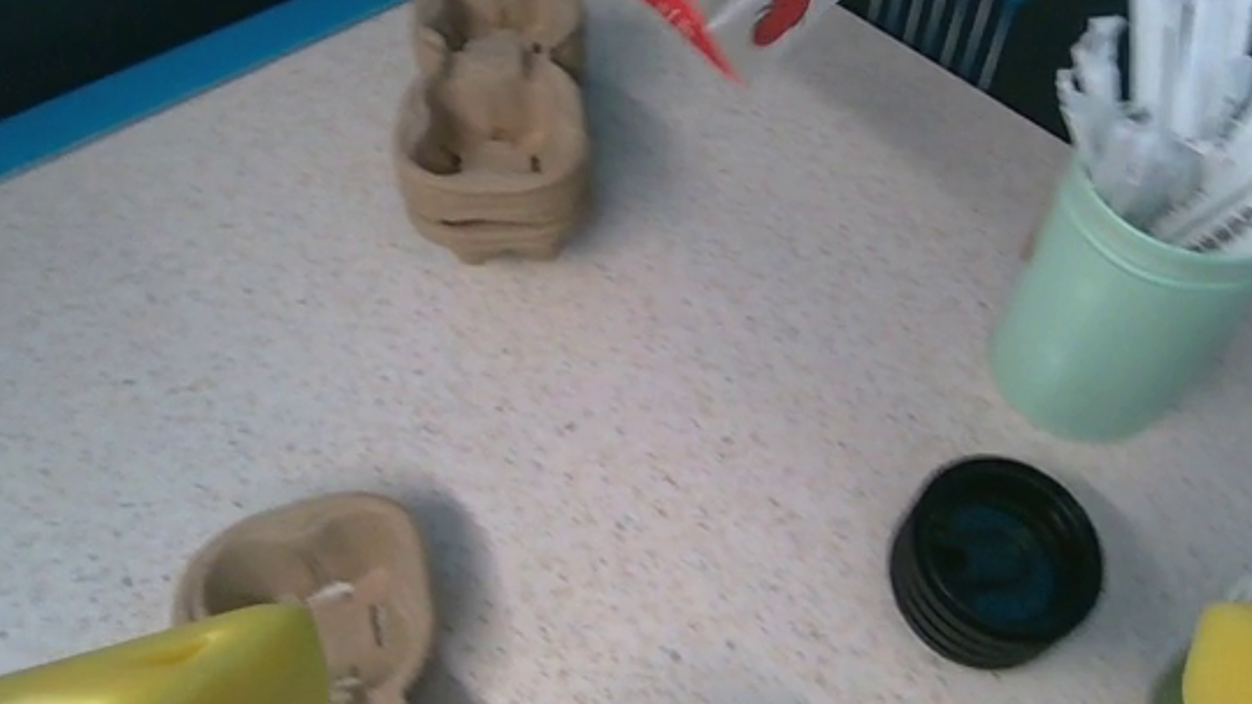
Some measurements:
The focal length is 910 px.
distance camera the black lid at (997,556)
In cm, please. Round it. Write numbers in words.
Forty-two centimetres
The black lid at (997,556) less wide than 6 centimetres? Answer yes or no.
No
